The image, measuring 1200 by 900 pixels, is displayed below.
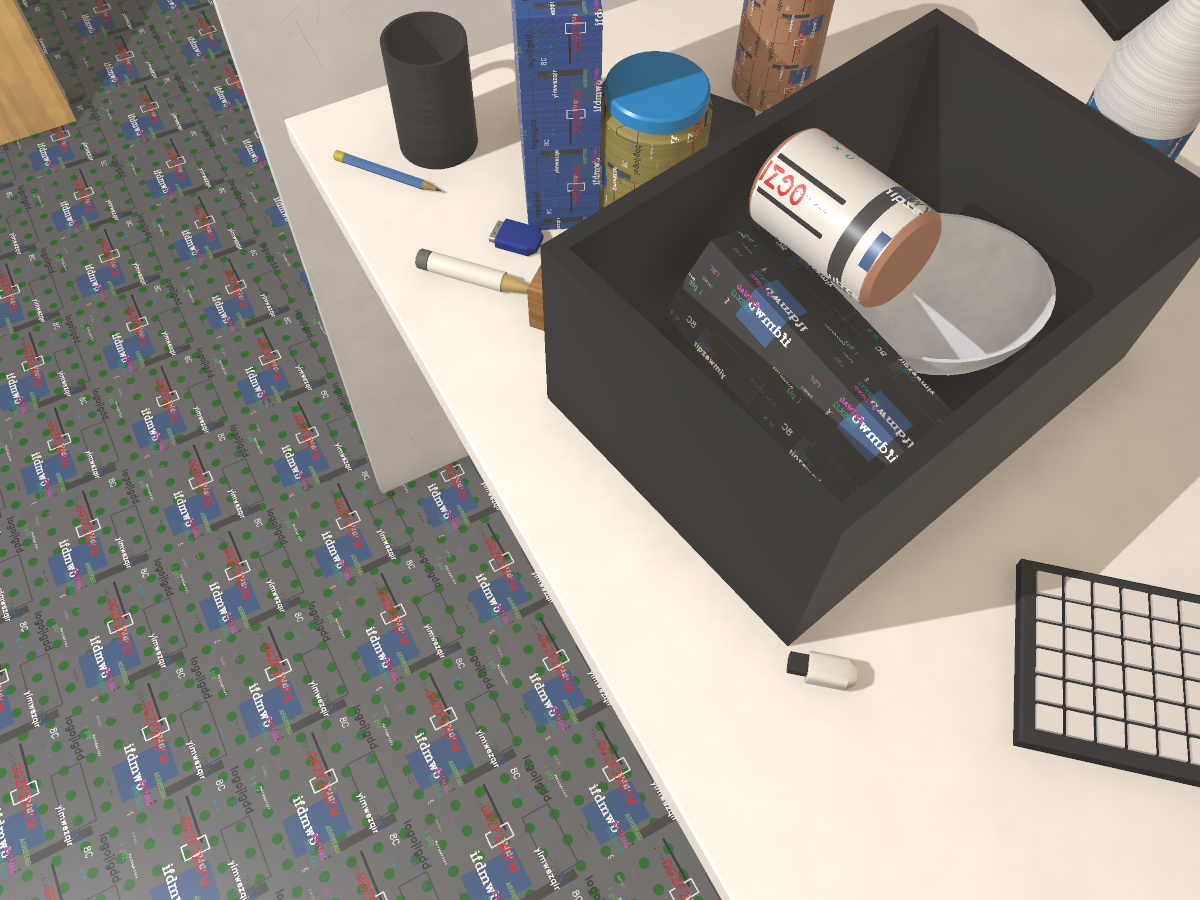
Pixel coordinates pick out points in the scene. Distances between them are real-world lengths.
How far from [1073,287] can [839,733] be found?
404 millimetres

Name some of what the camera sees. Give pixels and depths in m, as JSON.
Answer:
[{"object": "plug", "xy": [516, 237], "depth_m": 0.863}, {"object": "mug", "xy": [430, 89], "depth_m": 0.844}]

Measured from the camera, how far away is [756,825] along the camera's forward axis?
63.0cm

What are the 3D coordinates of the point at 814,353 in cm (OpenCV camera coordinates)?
(13.9, -6.3, 66.7)

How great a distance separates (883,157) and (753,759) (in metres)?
0.51

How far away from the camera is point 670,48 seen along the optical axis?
100.9cm

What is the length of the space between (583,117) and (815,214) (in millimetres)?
218

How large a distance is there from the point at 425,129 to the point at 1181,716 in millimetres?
718

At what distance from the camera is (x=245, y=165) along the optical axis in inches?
85.33

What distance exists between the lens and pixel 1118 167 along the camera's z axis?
2.351ft

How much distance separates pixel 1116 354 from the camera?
2.557 ft

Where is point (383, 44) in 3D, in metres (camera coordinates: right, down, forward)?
(-0.176, -0.330, 0.838)

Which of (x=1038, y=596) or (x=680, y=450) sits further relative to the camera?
(x=1038, y=596)

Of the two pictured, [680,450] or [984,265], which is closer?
[680,450]

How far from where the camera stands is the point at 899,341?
0.81 metres

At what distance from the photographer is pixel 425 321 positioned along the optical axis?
2.718 ft

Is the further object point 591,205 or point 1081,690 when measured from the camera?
point 591,205

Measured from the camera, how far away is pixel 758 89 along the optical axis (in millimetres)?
939
